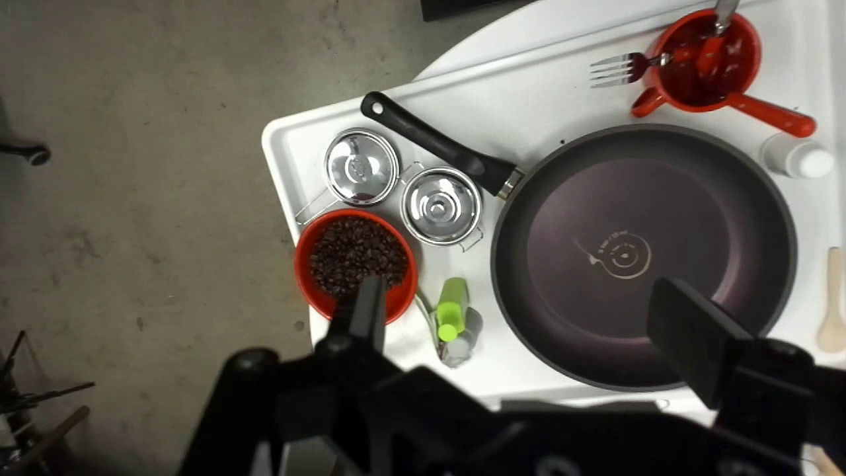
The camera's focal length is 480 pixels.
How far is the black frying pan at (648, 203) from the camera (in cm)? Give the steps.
True size ~ 27.7 cm
Edge pixels: (557, 369), (583, 136)
Size in pixels = sqrt((583 - 557)**2 + (369 - 136)**2) = 234 px
Depth = focal length * true size / size in pixels = 480 * 27.7 / 234 = 56.8 cm
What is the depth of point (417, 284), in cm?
59.9
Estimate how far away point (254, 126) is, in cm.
146.9
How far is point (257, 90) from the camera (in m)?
1.439
